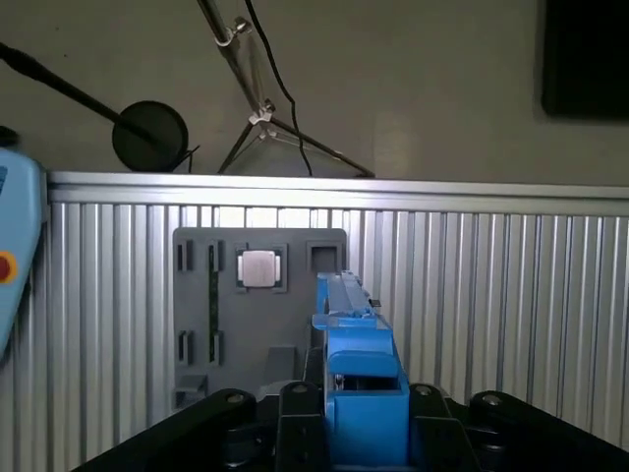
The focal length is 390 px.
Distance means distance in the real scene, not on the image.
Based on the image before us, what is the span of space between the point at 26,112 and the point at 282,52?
839mm

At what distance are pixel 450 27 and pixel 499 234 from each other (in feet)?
3.669

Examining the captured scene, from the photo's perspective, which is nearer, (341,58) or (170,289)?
(170,289)

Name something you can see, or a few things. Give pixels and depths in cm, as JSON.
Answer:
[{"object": "small silver processor chip", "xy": [258, 268], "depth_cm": 45.1}]

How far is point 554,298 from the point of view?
19.03 inches

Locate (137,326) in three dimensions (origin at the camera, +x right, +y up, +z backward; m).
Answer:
(-0.212, -0.102, -0.463)

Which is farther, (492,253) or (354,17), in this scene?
(354,17)

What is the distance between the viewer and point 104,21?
48.10 inches

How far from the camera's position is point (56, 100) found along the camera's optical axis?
1225 mm

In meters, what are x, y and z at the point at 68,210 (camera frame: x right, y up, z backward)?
(-0.295, 0.037, -0.462)

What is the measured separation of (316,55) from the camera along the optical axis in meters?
1.280

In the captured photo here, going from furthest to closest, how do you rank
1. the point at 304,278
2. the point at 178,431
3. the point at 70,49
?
the point at 70,49
the point at 304,278
the point at 178,431

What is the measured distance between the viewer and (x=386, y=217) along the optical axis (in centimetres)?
47.6

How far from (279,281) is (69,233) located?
0.847ft

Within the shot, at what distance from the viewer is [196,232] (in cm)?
45.9

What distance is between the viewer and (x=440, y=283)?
0.482 meters

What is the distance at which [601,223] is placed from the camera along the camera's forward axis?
48.7 centimetres

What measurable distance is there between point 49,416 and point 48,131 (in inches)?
42.62
